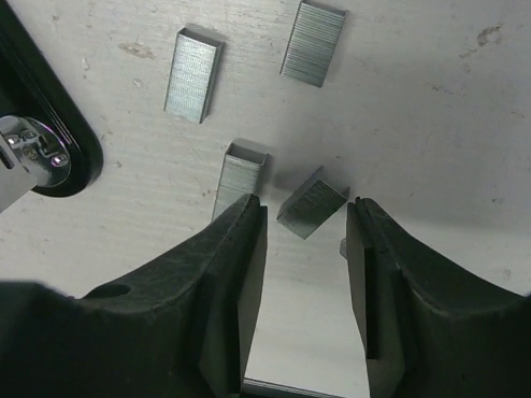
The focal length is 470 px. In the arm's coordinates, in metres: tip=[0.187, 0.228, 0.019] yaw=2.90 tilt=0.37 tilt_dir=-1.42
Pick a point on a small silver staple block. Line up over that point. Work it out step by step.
Small silver staple block: at (310, 48)
Going straight down, the gripper lands at: (307, 193)
Error right in the image ~ 0.000 m
Error up in the image ~ 0.049 m
Image right, in the arm's axes = (cos(yaw), sin(yaw)) = (cos(2.90), sin(2.90)) = (-0.971, 0.239)
Image up, in the arm's axes = (-sin(yaw), cos(yaw)) = (-0.239, -0.971)
Move = error right * image right + error up * image up = 0.000 * (-0.971, 0.239) + 0.049 * (-0.239, -0.971) = (-0.012, -0.048) m
Target = tip + move = (0.187, 0.228) + (-0.012, -0.048) = (0.175, 0.180) m
Distance to move = sqrt((-0.012)**2 + (-0.048)**2) = 0.049 m
Lined up before the move (within 0.02 m)? 0.049 >= 0.02, so no
